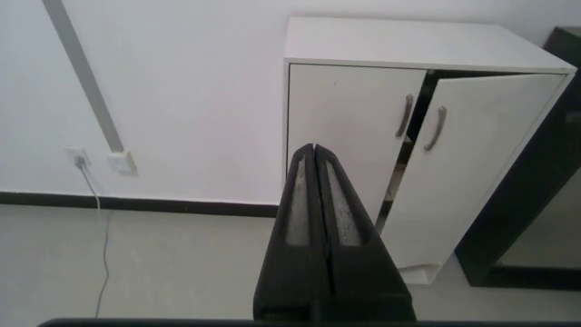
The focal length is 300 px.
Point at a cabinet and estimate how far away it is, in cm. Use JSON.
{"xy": [408, 41], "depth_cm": 55.3}
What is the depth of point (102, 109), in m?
0.835
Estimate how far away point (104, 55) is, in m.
0.748
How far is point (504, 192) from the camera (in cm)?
80.3
